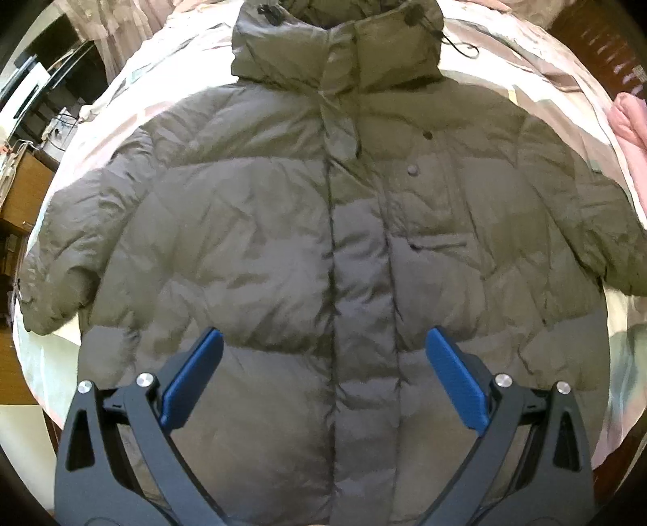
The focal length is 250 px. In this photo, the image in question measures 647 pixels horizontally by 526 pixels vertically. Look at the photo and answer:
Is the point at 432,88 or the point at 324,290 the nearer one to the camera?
the point at 324,290

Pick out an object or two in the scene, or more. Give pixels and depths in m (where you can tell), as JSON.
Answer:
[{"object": "wooden headboard", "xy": [597, 45]}, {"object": "puffer jacket", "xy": [324, 226], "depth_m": 0.215}, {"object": "bed", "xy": [622, 365]}]

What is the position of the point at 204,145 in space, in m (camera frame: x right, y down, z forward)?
(-0.143, -0.135, 0.250)

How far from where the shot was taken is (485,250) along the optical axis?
0.573 ft

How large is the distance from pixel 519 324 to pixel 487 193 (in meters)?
0.126

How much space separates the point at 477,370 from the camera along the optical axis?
74 millimetres

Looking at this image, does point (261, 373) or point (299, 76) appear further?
point (299, 76)

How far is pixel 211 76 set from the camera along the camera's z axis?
311 mm

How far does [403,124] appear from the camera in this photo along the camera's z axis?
23.6 cm

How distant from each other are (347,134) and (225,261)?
17.5cm

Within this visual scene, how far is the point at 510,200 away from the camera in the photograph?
0.614ft

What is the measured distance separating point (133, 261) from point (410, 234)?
290 millimetres

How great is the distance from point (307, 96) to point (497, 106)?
0.259m

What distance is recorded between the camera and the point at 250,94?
0.852 ft

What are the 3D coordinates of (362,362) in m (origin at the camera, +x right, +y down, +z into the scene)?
(0.027, 0.073, 0.161)

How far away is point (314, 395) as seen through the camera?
15.4cm

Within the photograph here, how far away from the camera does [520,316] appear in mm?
146

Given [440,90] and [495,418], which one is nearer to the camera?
[495,418]
